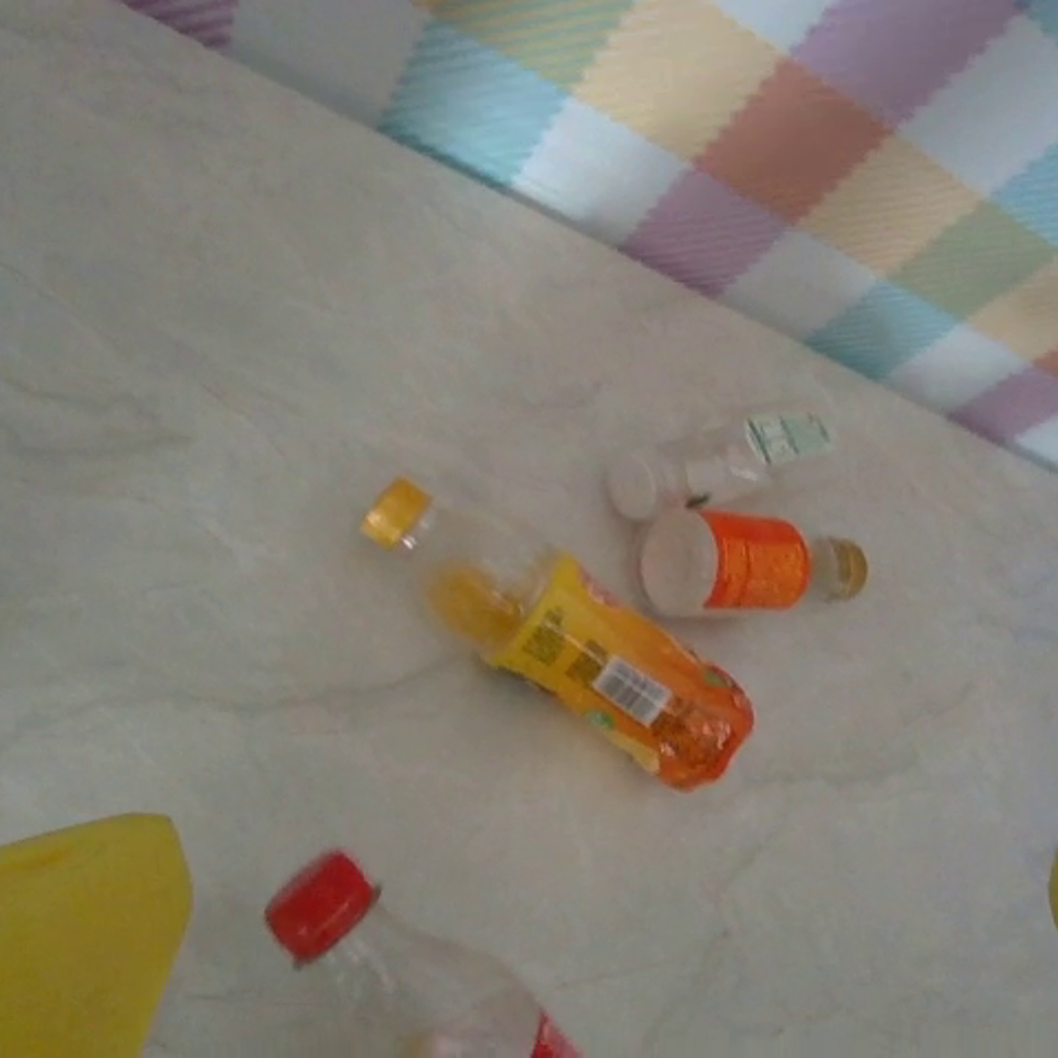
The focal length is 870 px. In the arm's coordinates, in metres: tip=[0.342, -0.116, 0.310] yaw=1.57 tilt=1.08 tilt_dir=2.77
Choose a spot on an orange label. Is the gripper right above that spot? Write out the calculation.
Orange label: pixel (763, 556)
Where the gripper would land: (151, 968)
Offset right in the image ~ 0.245 m
Offset up in the image ~ 0.200 m
Image right, in the arm's axes = (cos(yaw), sin(yaw)) = (cos(1.57), sin(1.57)) = (0.001, 1.000)
Image up, in the arm's axes = (-sin(yaw), cos(yaw)) = (-1.000, 0.001)
Move = offset right * image right + offset up * image up = 0.245 * (0.001, 1.000) + 0.200 * (-1.000, 0.001) = (-0.200, 0.245) m
New position = tip + move = (0.342, -0.116) + (-0.200, 0.245) = (0.142, 0.129) m
Length of the move = sqrt((-0.200)**2 + 0.245**2) = 0.316 m
Lined up (within 0.02 m)? 0.316 >= 0.02, so no
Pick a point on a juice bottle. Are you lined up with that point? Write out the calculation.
Juice bottle: pixel (494, 583)
Where the gripper would land: (151, 968)
Offset right in the image ~ 0.105 m
Offset up in the image ~ 0.162 m
Image right, in the arm's axes = (cos(yaw), sin(yaw)) = (cos(1.57), sin(1.57)) = (0.001, 1.000)
Image up, in the arm's axes = (-sin(yaw), cos(yaw)) = (-1.000, 0.001)
Move = offset right * image right + offset up * image up = 0.105 * (0.001, 1.000) + 0.162 * (-1.000, 0.001) = (-0.162, 0.105) m
New position = tip + move = (0.342, -0.116) + (-0.162, 0.105) = (0.180, -0.011) m
Length of the move = sqrt((-0.162)**2 + 0.105**2) = 0.193 m
Lined up (within 0.02 m)? 0.193 >= 0.02, so no
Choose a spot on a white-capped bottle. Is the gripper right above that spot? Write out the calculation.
White-capped bottle: pixel (728, 461)
Where the gripper would land: (151, 968)
Offset right in the image ~ 0.234 m
Offset up in the image ~ 0.262 m
Image right, in the arm's axes = (cos(yaw), sin(yaw)) = (cos(1.57), sin(1.57)) = (0.001, 1.000)
Image up, in the arm's axes = (-sin(yaw), cos(yaw)) = (-1.000, 0.001)
Move = offset right * image right + offset up * image up = 0.234 * (0.001, 1.000) + 0.262 * (-1.000, 0.001) = (-0.262, 0.234) m
New position = tip + move = (0.342, -0.116) + (-0.262, 0.234) = (0.080, 0.118) m
Length of the move = sqrt((-0.262)**2 + 0.234**2) = 0.351 m
Lined up (within 0.02 m)? 0.351 >= 0.02, so no
